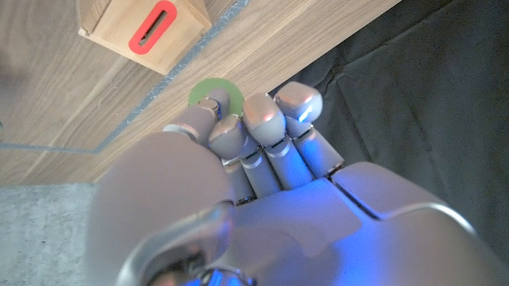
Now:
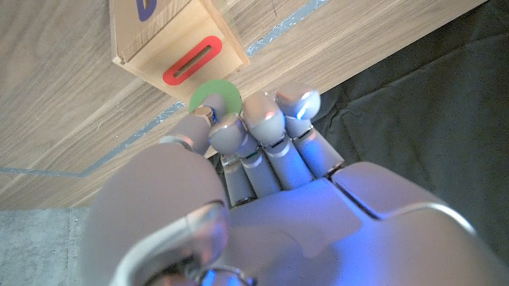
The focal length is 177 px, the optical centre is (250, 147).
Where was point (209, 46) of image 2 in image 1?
[164, 11]
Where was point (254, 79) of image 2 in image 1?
[237, 47]
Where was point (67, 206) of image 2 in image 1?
[91, 180]
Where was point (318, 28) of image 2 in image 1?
out of view
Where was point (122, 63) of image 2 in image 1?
[87, 35]
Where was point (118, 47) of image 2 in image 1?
[81, 19]
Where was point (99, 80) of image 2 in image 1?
[88, 59]
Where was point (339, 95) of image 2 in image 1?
[335, 58]
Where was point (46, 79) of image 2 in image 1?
[43, 61]
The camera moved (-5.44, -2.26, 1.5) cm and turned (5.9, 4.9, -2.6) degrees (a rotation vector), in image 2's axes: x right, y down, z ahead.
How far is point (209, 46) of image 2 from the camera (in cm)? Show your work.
Match in image 1: (164, 11)
Lens distortion: small, but non-square pixels can throw off triangulation
Depth ~ 15.6 cm
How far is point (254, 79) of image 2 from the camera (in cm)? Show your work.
Match in image 1: (237, 47)
Lens distortion: small, but non-square pixels can throw off triangulation
Depth ~ 34.1 cm
